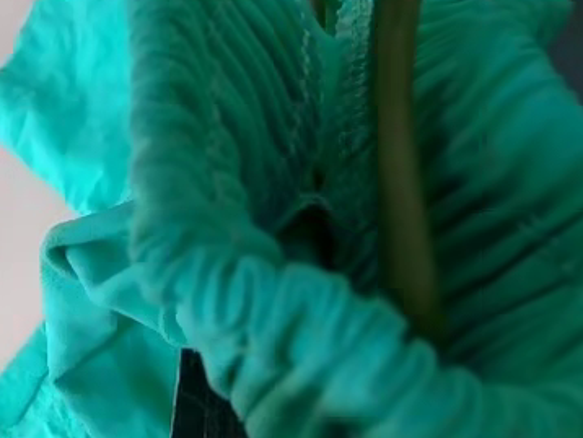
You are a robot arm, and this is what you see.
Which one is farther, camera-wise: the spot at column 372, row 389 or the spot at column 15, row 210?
spot at column 15, row 210
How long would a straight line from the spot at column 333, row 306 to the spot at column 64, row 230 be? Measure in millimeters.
71
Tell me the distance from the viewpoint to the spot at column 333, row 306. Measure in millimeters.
87
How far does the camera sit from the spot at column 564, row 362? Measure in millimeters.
98
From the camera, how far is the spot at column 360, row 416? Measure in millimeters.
83
